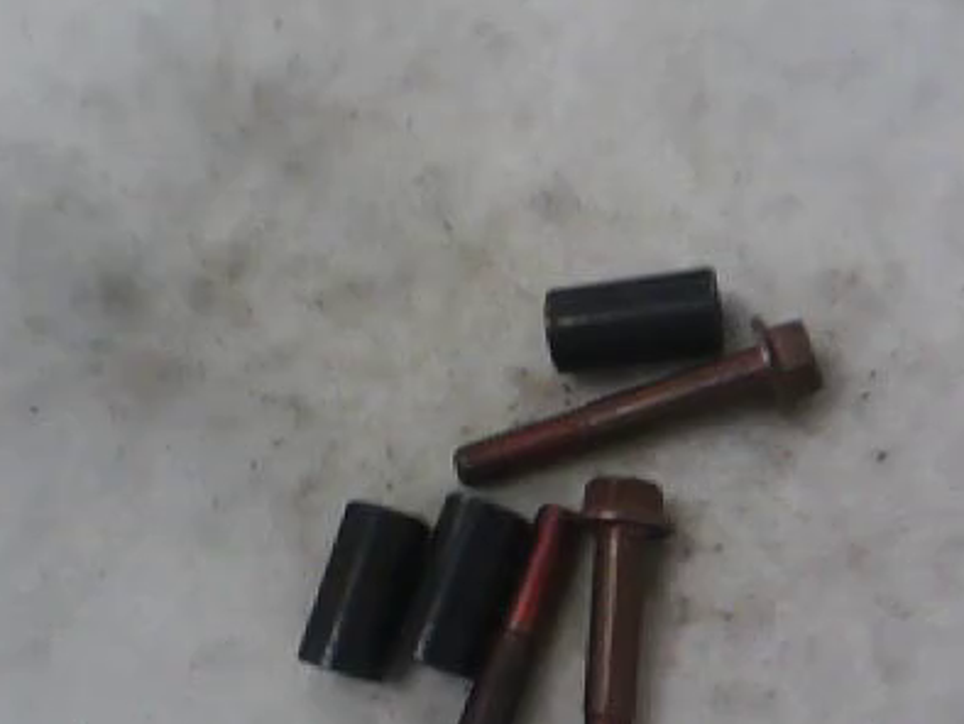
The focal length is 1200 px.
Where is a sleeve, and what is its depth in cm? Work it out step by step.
Location: (632, 316)
Opposite edges: (545, 334), (720, 309)
Apparent size = sqrt((720 - 545)**2 + (334 - 309)**2) = 177 px
Physical size ~ 3.4 cm
Distance = focal length * physical size / apparent size = 1200 * 3.4 / 177 = 23.1 cm
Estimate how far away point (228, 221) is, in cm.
28.1
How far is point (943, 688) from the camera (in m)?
0.212
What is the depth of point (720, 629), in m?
0.224
